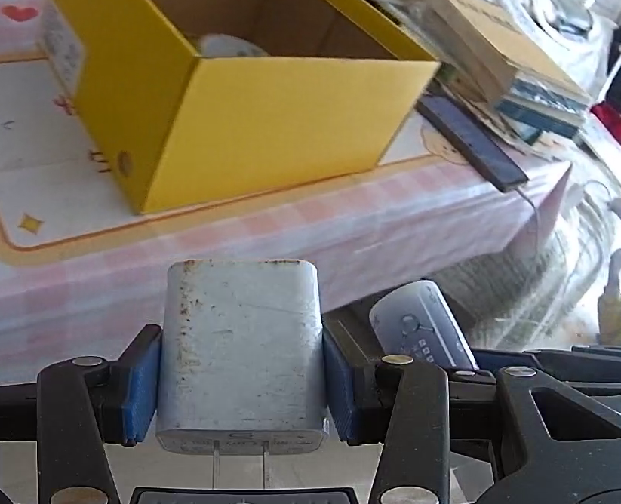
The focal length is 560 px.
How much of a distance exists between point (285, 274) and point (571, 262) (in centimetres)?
98.1

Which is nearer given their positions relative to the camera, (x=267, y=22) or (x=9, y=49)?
(x=9, y=49)

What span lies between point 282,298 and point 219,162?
0.730ft

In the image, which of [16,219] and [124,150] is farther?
[124,150]

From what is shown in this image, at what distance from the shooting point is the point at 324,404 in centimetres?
12.9

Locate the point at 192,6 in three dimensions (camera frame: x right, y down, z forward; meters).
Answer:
(-0.109, -0.231, 0.488)

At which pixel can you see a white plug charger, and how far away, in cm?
(241, 348), 13.3 cm

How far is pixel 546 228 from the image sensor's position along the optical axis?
0.888 m

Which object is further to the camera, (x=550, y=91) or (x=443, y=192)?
(x=550, y=91)

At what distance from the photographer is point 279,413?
12.5 centimetres

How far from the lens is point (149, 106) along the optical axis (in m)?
0.305

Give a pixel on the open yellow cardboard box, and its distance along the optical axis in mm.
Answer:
(245, 118), 327 mm

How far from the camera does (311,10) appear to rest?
50.2 centimetres

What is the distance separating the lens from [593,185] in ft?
5.389

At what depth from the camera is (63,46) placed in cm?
37.7

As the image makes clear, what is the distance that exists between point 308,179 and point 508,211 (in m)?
0.411

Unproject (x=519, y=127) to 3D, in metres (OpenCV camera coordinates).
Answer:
(0.279, -0.157, 0.697)

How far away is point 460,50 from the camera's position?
2.303ft

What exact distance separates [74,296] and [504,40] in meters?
0.626
